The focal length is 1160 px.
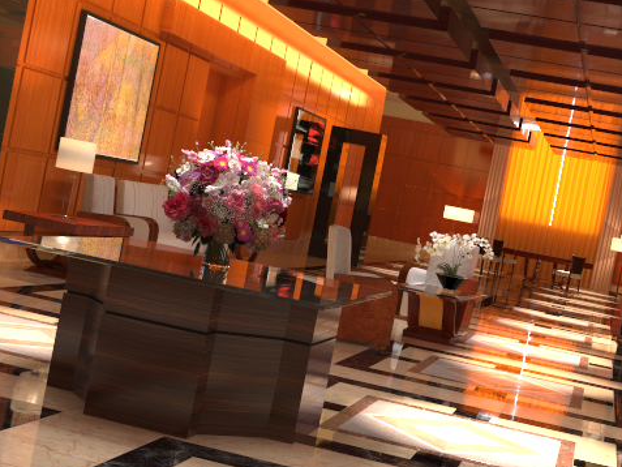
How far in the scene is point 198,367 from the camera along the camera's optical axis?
532 cm

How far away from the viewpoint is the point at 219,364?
18.0 ft

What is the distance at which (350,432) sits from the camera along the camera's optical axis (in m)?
6.15

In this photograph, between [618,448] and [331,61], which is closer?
[618,448]

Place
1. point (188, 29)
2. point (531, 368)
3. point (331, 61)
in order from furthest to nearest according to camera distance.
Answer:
point (331, 61) > point (188, 29) > point (531, 368)

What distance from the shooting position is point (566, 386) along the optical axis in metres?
9.69

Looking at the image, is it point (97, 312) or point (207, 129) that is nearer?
point (97, 312)

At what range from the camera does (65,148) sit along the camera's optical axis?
1066 centimetres

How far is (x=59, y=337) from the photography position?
593 cm

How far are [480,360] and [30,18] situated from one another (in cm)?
523

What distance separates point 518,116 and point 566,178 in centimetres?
922

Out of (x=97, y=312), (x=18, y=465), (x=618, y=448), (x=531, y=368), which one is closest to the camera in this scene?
(x=18, y=465)

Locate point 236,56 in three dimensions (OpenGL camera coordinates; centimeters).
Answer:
(-102, 244, -1603)

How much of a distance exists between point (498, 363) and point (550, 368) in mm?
661

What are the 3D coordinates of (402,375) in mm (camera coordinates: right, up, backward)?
(683, -1055, -8604)

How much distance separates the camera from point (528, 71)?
48.9ft

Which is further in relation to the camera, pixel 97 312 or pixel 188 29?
pixel 188 29

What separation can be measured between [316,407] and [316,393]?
10cm

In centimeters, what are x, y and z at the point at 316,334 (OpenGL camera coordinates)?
(3, -49, -565)

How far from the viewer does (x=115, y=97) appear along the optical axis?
1284cm

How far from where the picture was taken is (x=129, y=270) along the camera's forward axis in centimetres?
541

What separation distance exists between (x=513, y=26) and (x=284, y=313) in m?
7.08

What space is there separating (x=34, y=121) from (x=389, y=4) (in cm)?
379
